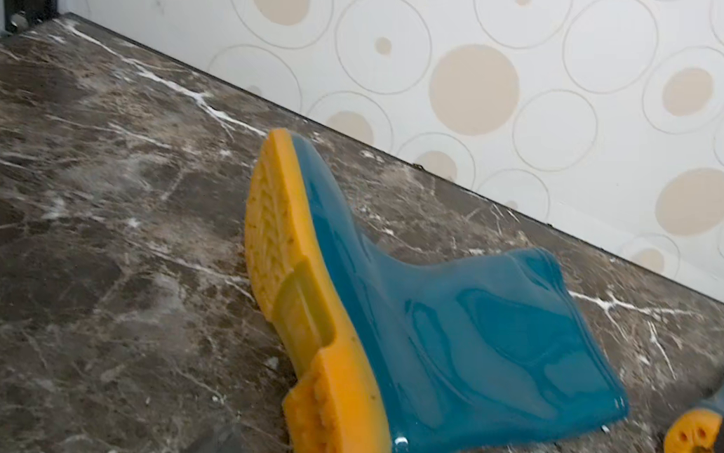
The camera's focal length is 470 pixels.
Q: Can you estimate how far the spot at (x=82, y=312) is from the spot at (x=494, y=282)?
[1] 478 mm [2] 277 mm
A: [2]
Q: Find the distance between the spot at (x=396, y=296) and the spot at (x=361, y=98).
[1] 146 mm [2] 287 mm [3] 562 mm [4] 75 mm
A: [2]
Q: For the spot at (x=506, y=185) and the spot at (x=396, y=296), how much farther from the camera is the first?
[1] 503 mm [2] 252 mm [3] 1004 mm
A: [2]
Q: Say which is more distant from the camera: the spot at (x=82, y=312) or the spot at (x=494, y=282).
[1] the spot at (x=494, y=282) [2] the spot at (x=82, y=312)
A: [1]
